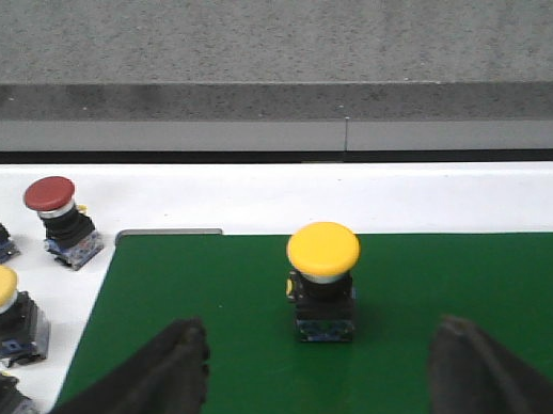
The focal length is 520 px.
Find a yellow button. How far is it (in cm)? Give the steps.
Position in the image: (324, 250)
Edges: (287, 249), (359, 249)
Size in pixels = 359 - 287 = 72 px
Real size ≈ 3.9 cm
Distance = focal length · real size / size in pixels = 520 · 3.9 / 72 = 28.2 cm
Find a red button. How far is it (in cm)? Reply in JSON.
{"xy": [51, 192], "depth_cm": 41.1}
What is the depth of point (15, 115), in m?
0.52
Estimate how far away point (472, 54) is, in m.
0.51
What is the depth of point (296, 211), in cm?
50.0
